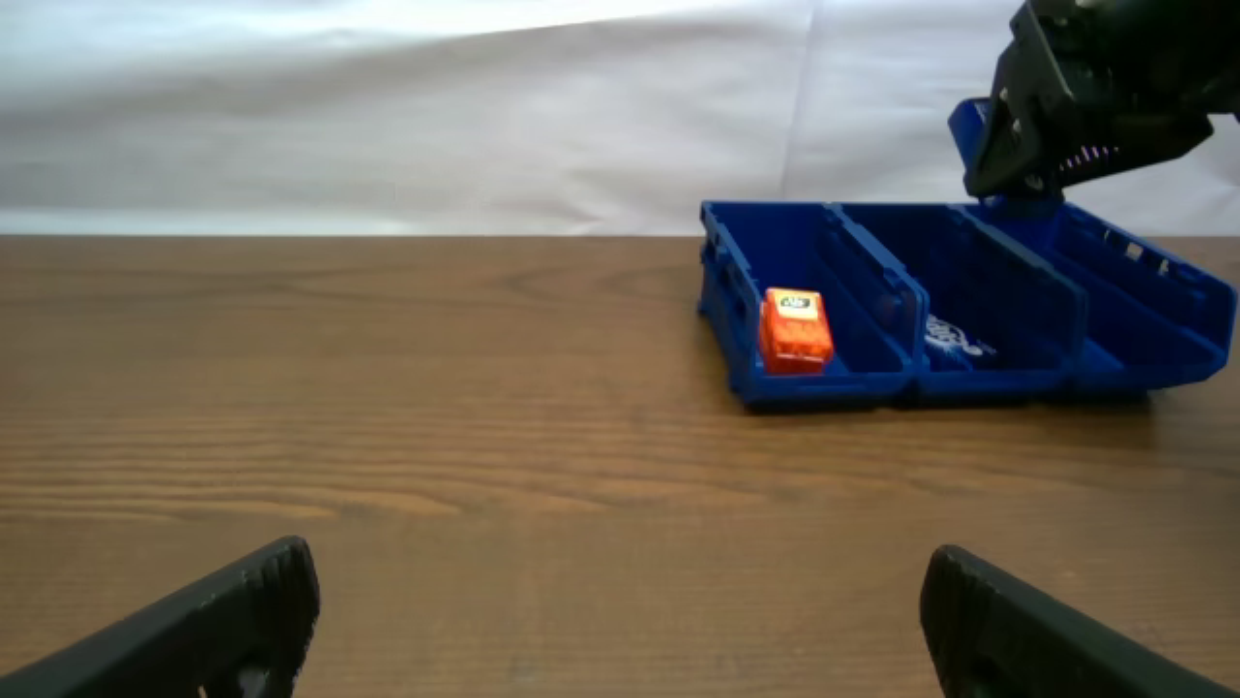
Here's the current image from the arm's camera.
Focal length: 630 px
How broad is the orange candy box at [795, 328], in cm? 4cm
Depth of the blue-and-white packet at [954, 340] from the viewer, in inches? 17in
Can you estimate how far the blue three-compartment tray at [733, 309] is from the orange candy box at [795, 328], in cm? 4cm
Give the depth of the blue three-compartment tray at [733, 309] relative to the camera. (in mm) 403mm
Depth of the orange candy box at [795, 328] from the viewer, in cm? 39cm
